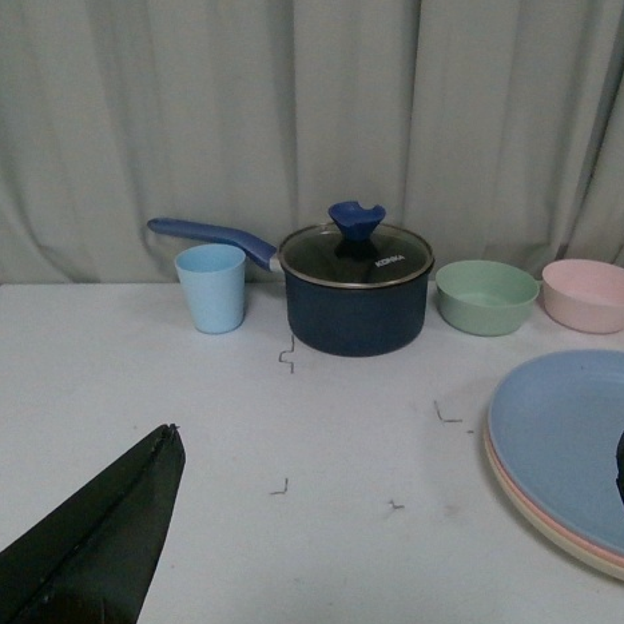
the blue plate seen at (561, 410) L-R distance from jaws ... right 19.4 cm
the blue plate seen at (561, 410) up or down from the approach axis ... down
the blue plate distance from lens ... 48.4 cm
